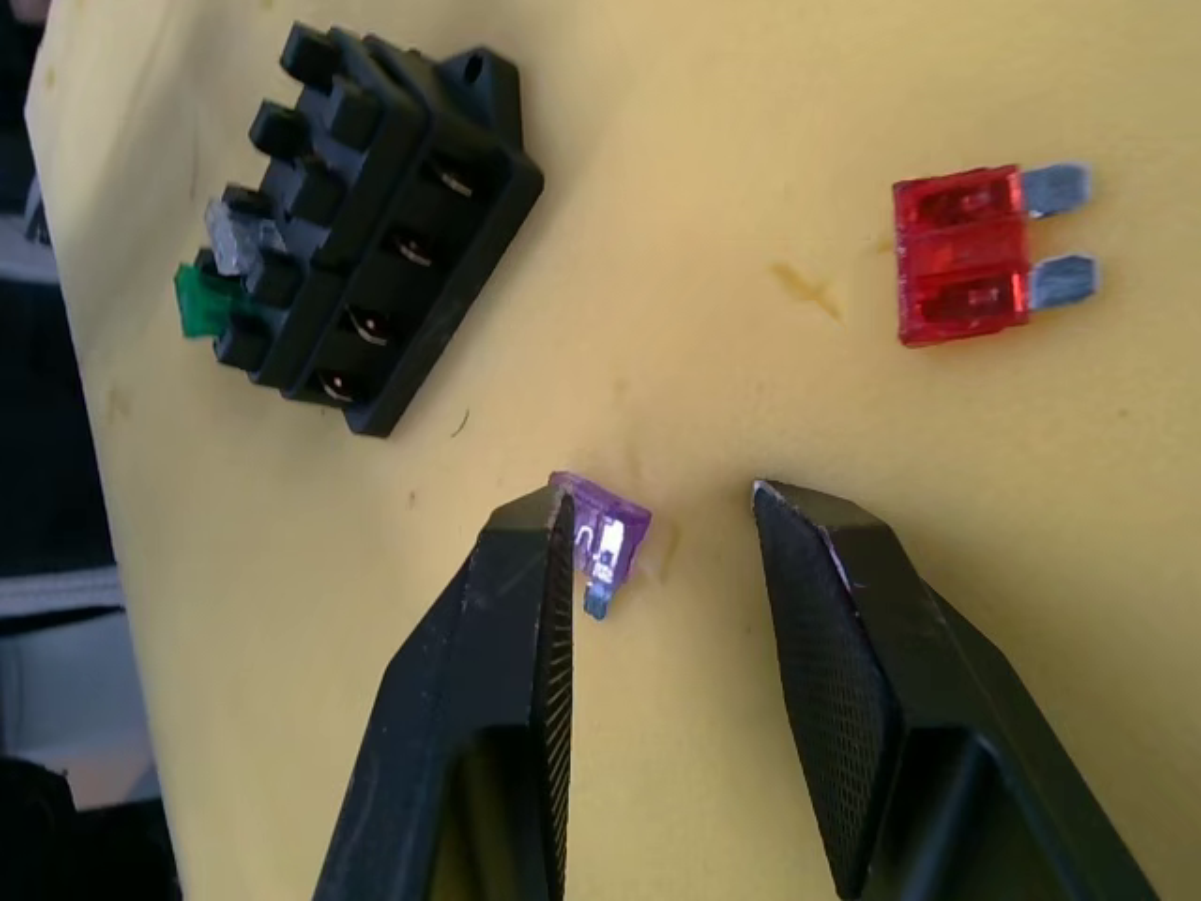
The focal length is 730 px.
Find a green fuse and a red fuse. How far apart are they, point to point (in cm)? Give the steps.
Green fuse: pixel (207, 299), depth ≈ 13.8 cm
Red fuse: pixel (961, 224), depth ≈ 7.8 cm
Gap across the image ≈ 11.5 cm
Depth gap = 13.8 - 7.8 = 6.0 cm
Distance = √(gap across the image² + depth gap²) = √(11.5² + 6.0²) = 13.0 cm
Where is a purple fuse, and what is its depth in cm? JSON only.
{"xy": [610, 524], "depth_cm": 10.6}
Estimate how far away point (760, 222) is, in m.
0.097
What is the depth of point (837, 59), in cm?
9.1
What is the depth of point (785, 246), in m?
0.095
